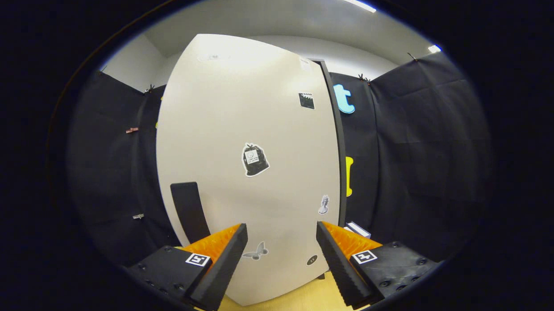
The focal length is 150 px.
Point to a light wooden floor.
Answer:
(305,302)

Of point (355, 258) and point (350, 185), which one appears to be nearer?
point (355, 258)

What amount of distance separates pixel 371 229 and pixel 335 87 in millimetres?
1302

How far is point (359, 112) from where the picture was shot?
0.90 m

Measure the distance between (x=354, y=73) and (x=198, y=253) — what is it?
4.652ft

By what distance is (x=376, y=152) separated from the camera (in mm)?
898

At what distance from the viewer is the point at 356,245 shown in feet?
0.26

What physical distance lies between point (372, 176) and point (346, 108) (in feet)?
1.93

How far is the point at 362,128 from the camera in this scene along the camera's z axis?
2.926 feet

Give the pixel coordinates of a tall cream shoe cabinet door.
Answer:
[242,131]

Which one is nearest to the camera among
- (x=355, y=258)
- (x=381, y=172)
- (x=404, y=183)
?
(x=355, y=258)

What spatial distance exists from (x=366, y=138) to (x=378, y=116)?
0.26m

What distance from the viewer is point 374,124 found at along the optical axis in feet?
2.97

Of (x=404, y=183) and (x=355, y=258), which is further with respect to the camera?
(x=404, y=183)

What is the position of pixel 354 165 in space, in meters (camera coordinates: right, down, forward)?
(0.515, 0.068, 0.874)

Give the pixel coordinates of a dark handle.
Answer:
[189,210]

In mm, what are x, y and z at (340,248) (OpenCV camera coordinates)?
(48, 81, 81)

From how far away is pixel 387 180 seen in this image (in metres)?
0.82

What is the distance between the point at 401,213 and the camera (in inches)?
25.62

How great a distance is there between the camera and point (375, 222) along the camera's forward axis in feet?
2.77
